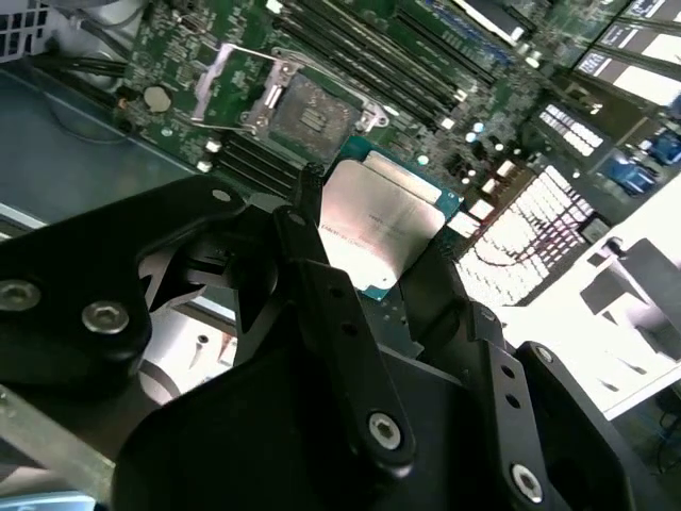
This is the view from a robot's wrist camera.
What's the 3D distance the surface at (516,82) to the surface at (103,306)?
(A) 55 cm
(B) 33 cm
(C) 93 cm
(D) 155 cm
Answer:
B
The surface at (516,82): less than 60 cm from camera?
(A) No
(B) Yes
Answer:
B
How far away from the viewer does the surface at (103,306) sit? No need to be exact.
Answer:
6 cm
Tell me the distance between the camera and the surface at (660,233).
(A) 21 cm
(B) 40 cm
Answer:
B
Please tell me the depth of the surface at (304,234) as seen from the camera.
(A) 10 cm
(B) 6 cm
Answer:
A
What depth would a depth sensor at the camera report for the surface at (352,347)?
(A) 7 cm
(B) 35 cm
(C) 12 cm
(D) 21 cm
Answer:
A
